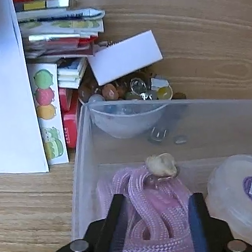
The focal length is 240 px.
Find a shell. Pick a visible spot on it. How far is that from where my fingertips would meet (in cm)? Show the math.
Where the fingertips would meet: at (158, 202), depth ~ 13.1 cm
Shell: at (161, 164), depth ~ 19.2 cm
Forward = object depth - fingertip depth = 19.2 - 13.1 = 6.1 cm
Right of the fingertips ~ 0.2 cm
Down from the fingertips ~ -1.5 cm
Distance = sqrt(forward**2 + right**2 + down**2) = sqrt(6.1**2 + 0.2**2 + (-1.5)**2) = 6.3 cm
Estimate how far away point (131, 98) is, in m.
0.242
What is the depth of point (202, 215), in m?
0.099
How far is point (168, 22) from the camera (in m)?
0.281
